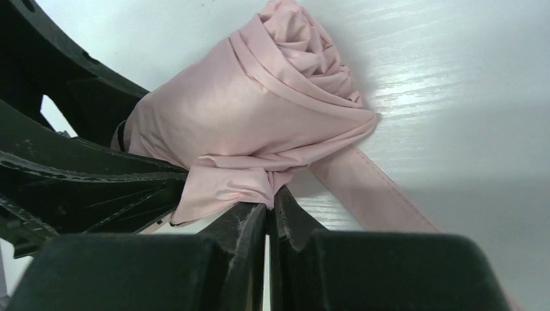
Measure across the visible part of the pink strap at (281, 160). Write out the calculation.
True size ≈ 11.1 cm
Endpoints: (177, 224), (366, 109)
Size in the image = √((366 - 177)² + (224 - 109)²) = 221 px
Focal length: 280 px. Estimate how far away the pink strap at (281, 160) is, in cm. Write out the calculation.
Distance from the camera = focal length · true size / size in the image = 280 · 11.1 / 221 = 14.1 cm
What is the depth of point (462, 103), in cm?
13.0
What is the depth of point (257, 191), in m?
0.123
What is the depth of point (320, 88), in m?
0.126
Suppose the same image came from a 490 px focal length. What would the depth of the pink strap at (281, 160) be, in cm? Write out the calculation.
Distance from the camera = focal length · true size / size in the image = 490 · 11.1 / 221 = 24.6 cm
